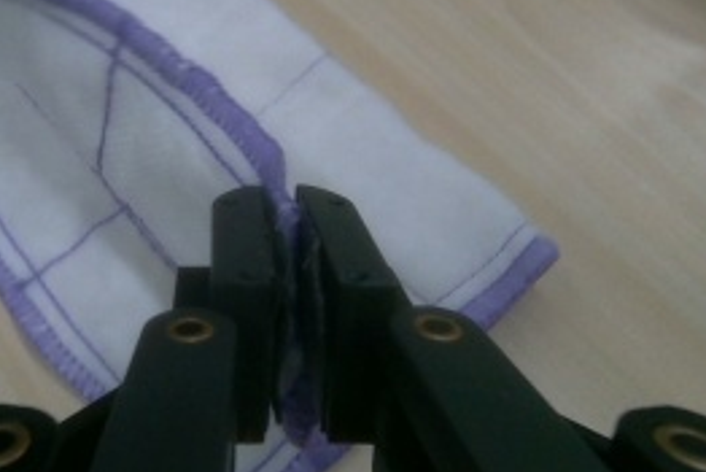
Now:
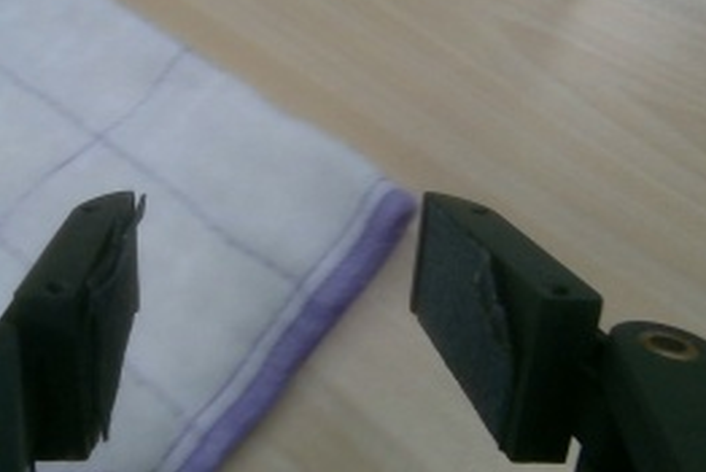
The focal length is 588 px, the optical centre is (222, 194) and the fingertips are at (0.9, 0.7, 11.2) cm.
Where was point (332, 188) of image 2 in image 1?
[473, 222]
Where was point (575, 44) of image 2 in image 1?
out of view
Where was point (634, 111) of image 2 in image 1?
out of view
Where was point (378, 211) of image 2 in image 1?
[526, 252]
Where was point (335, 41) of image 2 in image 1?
[479, 73]
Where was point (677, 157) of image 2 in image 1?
out of view
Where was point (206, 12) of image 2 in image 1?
[350, 20]
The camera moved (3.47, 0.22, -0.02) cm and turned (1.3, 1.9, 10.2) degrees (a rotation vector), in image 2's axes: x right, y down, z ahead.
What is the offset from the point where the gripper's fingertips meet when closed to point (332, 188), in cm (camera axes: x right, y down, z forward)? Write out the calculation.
Same point in image 1: (473, 222)
Lens distortion: small
With the camera's turn undone = (473, 222) rotated by (-1.3, -1.9, -10.2) degrees = (453, 192)
Parallax in x = 453 − 332 = 121 px
Pixels from centre = 453 − 222 = 231 px
Depth = (focal length × move right − pixels from centre × move ahead) / parallax = (588 × 3.47 − 231 × (-0.02)) / 121 = (2040.36 − (-4.62)) / 121 = 2044.98 / 121 = 16.9 cm
Right of the camera = (x − centre x) × depth / focal length = (332 − 222) × 16.9 / 588 = 3.2 cm
Down from the camera = (y − centre y) × depth / focal length = (188 − 194) × 16.9 / 588 = -0.2 cm
Offset = (right, down, depth) − fingertips = (3.2, -0.2, 16.9) − (0.9, 0.7, 11.2) = (2.3, -0.9, 5.7) cm
Would the fingertips close on that exact spot? no
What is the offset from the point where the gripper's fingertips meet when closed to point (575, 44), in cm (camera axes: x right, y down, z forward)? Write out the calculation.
Same point in image 1: out of view, so can't triangulate
Depth by eye ≈ 20.0 cm
Right of the camera = (x − centre x) × depth / focal length = (575 − 222) × 20.0 / 588 = 12.0 cm
Down from the camera = (y − centre y) × depth / focal length = (44 − 194) × 20.0 / 588 = -5.1 cm
Offset = (right, down, depth) − fingertips = (12.0, -5.1, 20.0) − (0.9, 0.7, 11.2) = (11.1, -5.8, 8.8) cm
Would the fingertips close on that exact spot? no
